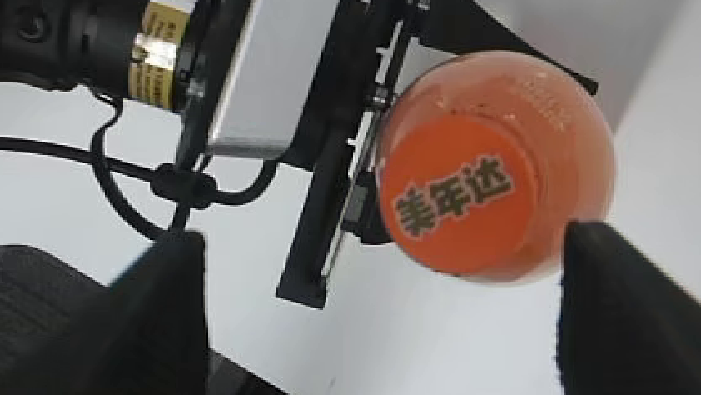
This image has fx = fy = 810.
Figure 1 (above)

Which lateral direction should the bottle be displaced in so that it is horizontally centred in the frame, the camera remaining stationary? Left
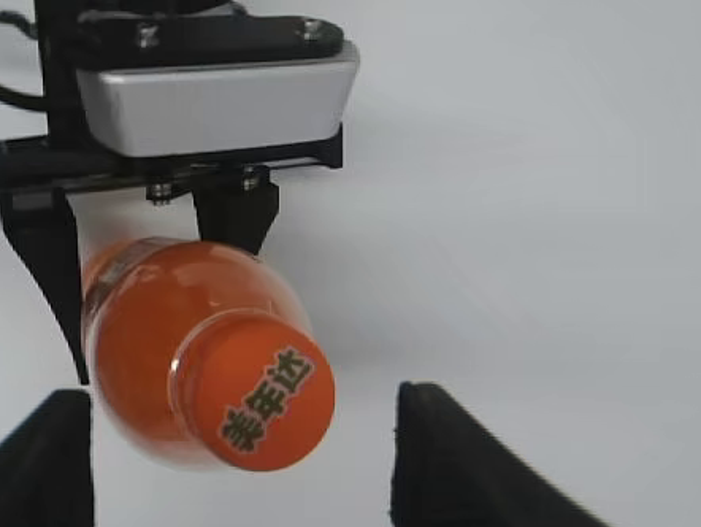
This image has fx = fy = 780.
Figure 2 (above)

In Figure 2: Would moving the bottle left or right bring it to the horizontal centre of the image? Right
